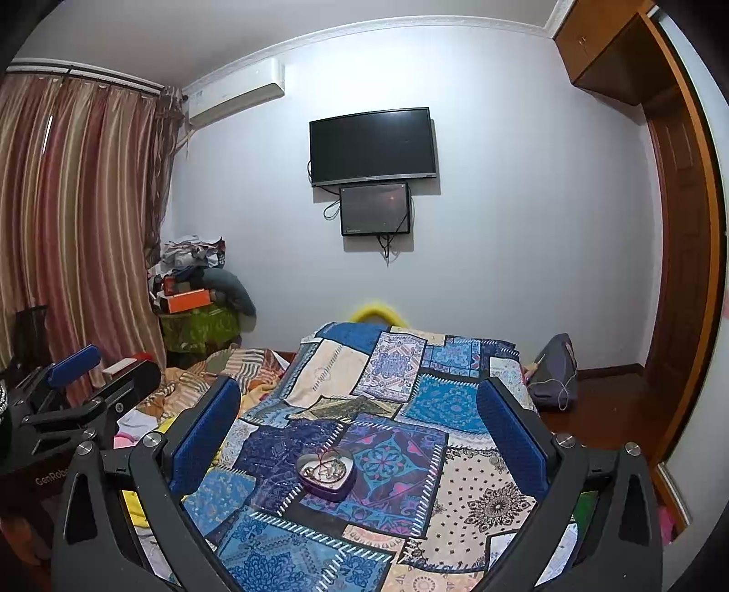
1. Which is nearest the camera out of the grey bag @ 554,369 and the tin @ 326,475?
The nearer one is the tin.
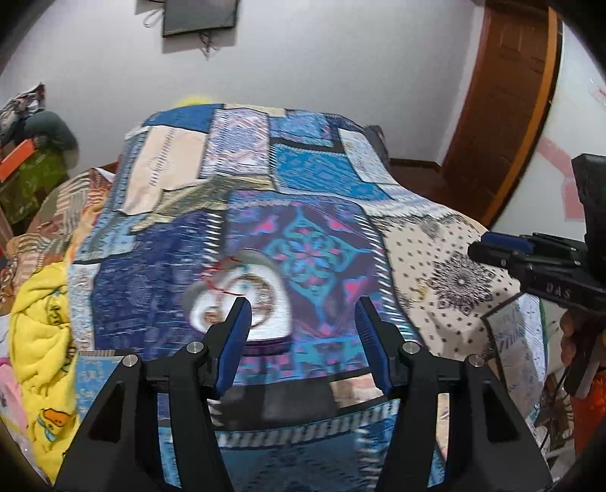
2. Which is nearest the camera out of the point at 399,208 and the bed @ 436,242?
The nearer one is the bed @ 436,242.
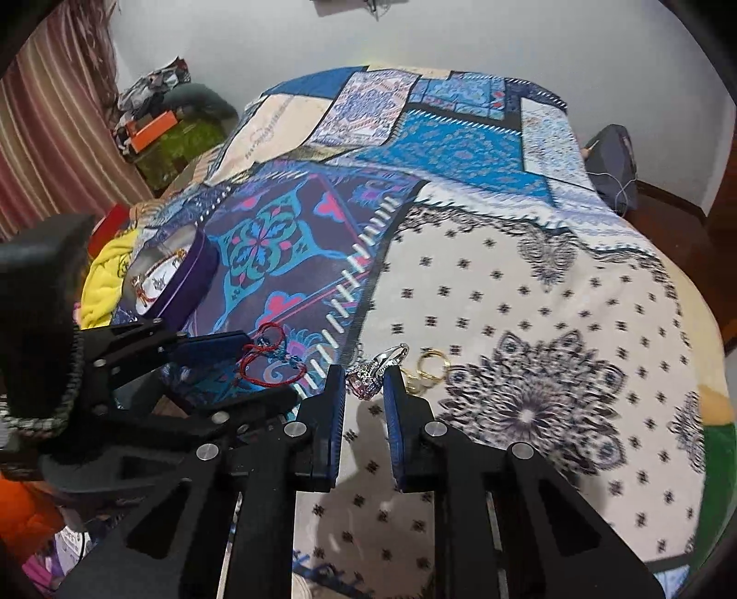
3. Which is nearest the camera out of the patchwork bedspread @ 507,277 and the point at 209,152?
The nearer one is the patchwork bedspread @ 507,277.
